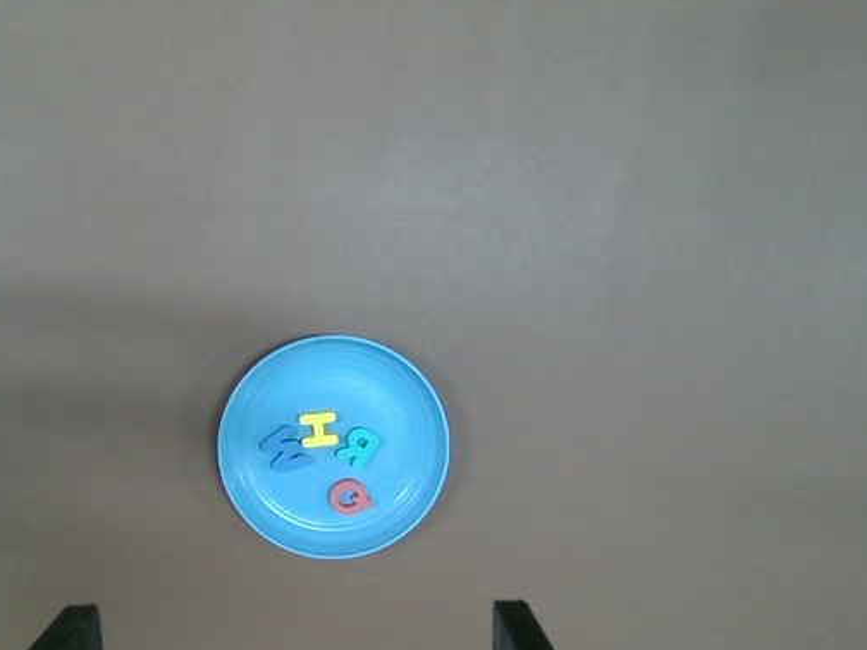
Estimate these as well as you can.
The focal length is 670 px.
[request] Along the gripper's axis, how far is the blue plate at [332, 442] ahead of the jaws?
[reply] 40.9 cm
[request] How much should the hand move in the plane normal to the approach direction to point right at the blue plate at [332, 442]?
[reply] right by 0.6 cm / down by 5.2 cm
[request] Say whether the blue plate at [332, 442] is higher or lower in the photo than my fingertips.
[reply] higher
